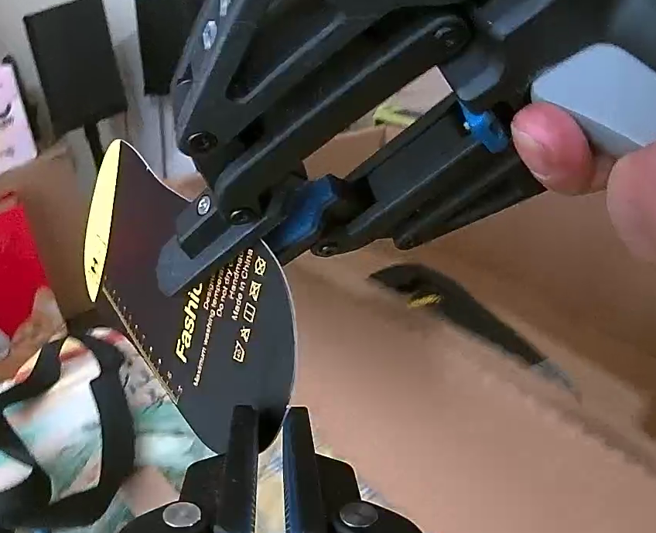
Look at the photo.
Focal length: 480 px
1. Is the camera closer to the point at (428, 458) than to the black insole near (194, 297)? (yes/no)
no
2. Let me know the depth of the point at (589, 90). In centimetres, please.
6.5cm
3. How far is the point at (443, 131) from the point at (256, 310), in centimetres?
6.7cm
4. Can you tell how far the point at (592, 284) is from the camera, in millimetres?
333mm
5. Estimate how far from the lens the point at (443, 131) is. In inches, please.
4.2in
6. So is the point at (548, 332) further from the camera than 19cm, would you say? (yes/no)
yes
